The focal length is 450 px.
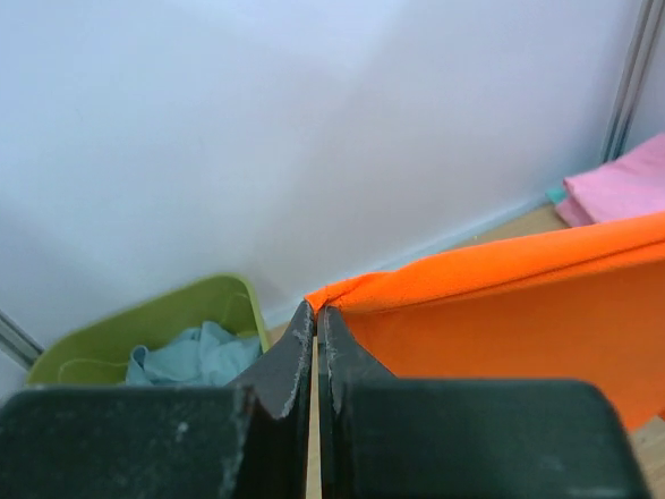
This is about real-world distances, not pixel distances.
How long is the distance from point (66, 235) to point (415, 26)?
58.7 centimetres

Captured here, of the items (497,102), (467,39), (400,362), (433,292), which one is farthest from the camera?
(497,102)

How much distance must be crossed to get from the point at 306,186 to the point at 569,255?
2.037 feet

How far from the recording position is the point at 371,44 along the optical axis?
2.097 feet

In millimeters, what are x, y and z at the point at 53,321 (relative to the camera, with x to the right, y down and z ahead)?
(-451, 117, 708)

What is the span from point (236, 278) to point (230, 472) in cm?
71.8

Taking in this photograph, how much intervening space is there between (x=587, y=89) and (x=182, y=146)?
758 millimetres

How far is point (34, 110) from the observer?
52.2 cm

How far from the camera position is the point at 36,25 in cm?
47.6

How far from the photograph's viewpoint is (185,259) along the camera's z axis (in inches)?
28.88

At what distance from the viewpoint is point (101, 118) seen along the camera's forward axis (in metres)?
0.56

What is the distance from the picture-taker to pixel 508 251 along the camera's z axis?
0.474ft

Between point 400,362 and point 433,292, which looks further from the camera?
point 400,362

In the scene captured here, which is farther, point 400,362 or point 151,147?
point 151,147

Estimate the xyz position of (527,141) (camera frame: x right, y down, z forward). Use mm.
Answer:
(383, -213, 878)

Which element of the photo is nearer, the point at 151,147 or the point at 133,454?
the point at 133,454

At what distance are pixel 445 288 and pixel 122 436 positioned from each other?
123 mm

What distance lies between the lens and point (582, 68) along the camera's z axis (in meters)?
0.82

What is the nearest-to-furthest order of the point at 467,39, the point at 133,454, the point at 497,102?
the point at 133,454 → the point at 467,39 → the point at 497,102

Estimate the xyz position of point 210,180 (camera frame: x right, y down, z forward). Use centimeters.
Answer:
(-18.4, -10.3, 66.8)

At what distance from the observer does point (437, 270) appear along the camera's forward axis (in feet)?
0.47

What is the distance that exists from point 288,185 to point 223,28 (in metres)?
0.25

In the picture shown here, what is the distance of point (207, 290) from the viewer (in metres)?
0.76
